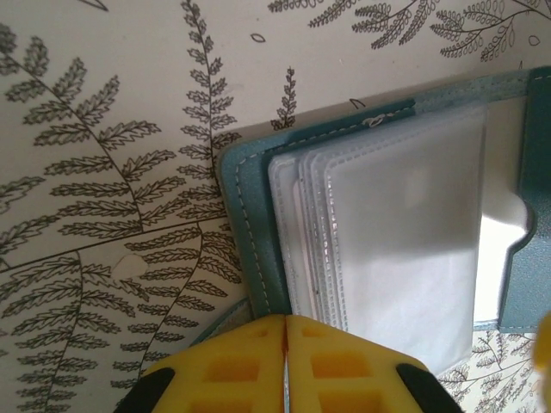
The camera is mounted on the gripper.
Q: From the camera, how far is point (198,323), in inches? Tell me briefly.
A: Point (198,323) has a depth from the camera of 3.4 in.
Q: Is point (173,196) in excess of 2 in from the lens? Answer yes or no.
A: yes
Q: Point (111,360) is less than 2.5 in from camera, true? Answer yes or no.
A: no
